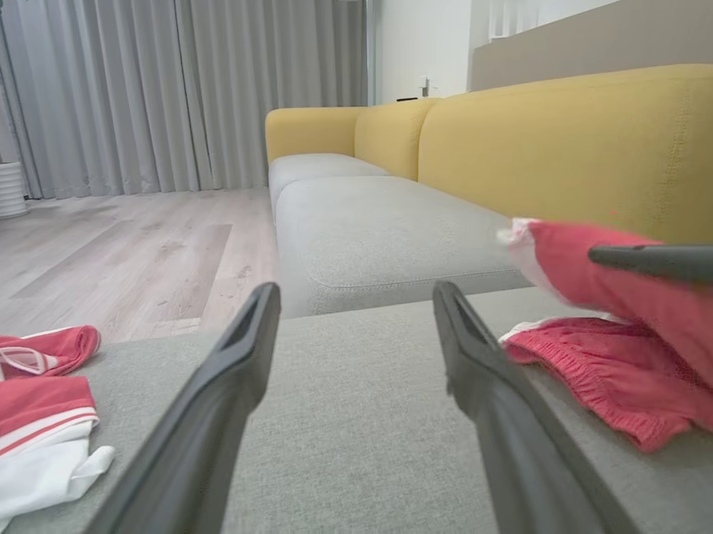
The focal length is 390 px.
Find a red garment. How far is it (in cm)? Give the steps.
Pixel: (697, 364)
Edges: (596, 413), (688, 283)
Apparent span = sqrt((688 - 596)**2 + (413 - 283)**2) = 159 px
True span ~ 10.0 cm
Depth = focal length * true span / apparent span = 390 * 10.0 / 159 = 24.5 cm
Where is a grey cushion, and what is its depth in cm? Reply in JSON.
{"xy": [376, 234], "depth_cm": 78.7}
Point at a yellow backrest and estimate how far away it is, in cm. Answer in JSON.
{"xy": [619, 148], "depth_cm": 71.9}
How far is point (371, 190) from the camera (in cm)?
125.2
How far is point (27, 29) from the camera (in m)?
2.837
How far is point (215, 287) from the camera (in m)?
1.459
